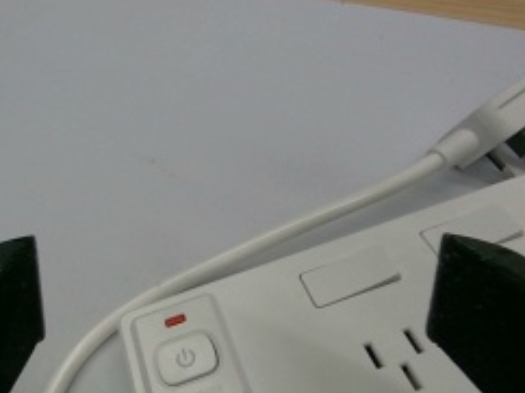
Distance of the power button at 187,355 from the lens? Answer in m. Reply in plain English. The camera sees the power button at 187,355 at a depth of 0.144 metres.
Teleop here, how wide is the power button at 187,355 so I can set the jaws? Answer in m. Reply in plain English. The physical width of the power button at 187,355 comes out to 0.017 metres.
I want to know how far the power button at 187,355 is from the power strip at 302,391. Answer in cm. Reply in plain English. The Euclidean distance from the power button at 187,355 to the power strip at 302,391 measures 3.5 centimetres.
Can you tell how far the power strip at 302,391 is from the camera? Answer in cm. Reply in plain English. In camera coordinates, the power strip at 302,391 has a depth of 13.3 centimetres.
